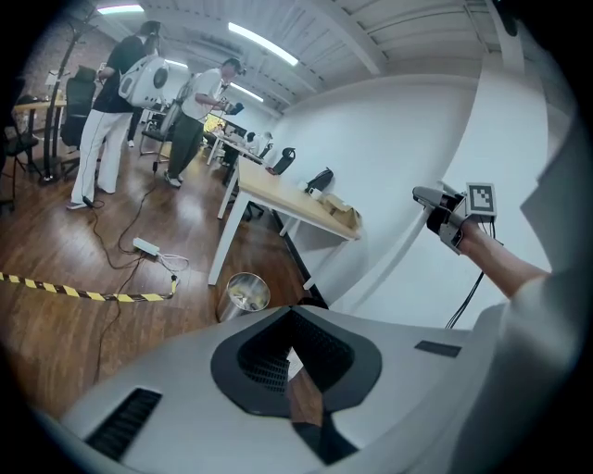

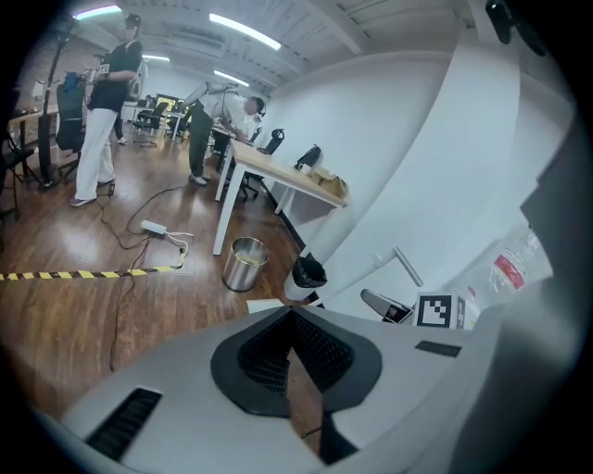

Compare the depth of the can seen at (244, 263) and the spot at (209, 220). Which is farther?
The spot at (209, 220).
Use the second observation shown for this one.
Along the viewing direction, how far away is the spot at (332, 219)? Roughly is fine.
About 53 in.
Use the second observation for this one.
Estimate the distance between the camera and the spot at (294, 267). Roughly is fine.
About 39 in.
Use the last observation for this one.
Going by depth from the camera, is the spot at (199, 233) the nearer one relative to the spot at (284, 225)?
Yes.
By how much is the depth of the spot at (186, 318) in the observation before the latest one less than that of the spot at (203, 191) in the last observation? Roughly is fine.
40 in.
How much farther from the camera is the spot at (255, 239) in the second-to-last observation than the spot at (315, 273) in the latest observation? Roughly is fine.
21 in.
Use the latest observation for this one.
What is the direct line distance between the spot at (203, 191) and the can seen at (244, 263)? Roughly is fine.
About 58 in.
